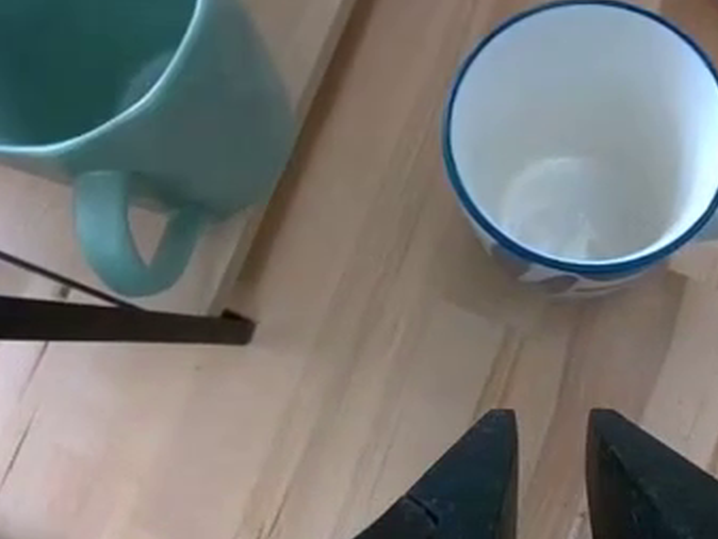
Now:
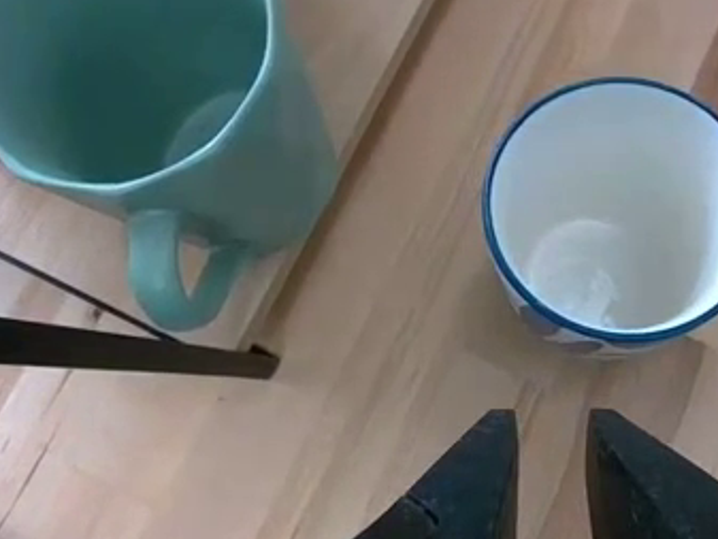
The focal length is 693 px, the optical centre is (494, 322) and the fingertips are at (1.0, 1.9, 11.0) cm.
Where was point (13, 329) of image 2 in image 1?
out of view
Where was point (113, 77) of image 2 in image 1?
[46, 35]
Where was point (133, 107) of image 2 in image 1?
[72, 67]
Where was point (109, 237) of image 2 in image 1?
[59, 205]
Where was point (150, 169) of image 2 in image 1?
[91, 127]
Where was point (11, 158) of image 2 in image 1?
out of view
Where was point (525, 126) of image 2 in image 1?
[484, 53]
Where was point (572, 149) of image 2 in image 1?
[537, 78]
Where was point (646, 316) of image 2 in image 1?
[621, 246]
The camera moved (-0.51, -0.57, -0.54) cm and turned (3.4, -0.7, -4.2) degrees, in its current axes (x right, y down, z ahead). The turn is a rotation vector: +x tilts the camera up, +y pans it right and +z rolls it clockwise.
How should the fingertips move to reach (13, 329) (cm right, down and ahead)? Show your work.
In image 1: out of view, so can't triangulate
Estimated depth ≈ 15.1 cm
Right of the camera = (x − centre x) × depth ÷ focal length = (13 − 494) × 15.1 ÷ 693 = -10.5 cm
Down from the camera = (y − centre y) × depth ÷ focal length = (329 − 322) × 15.1 ÷ 693 = 0.2 cm
Offset = (right, down, depth) − fingertips = (-10.5, 0.2, 15.1) − (1.0, 1.9, 11.0) = (-11.5, -1.7, 4.1) cm
If I closed now, would that point be between the fingertips? no
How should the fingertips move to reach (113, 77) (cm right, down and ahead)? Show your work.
In image 1: (46, 35)
Lens distortion: small
With the camera's turn undone = (46, 35) rotated by (-3.4, 0.7, 4.2) degrees = (88, 54)
Shift in x = 88 − 113 = -25 px
Pixels from centre = 88 − 494 = -406 px
Depth = (focal length × move right − pixels from centre × move ahead) ÷ shift = (693 × (-0.51) − (-406) × (-0.54)) ÷ (-25) = (-353.43 − 219.24) ÷ (-25) = -572.67 ÷ (-25) = 22.9 cm
Right of the camera ≈ -12.7 cm
Down from the camera ≈ -8.2 cm
Offset = (right, down, depth) − fingertips = (-12.7, -8.2, 22.9) − (1.0, 1.9, 11.0) = (-13.7, -10.1, 11.9) cm
If I closed now, would that point be between the fingertips? no
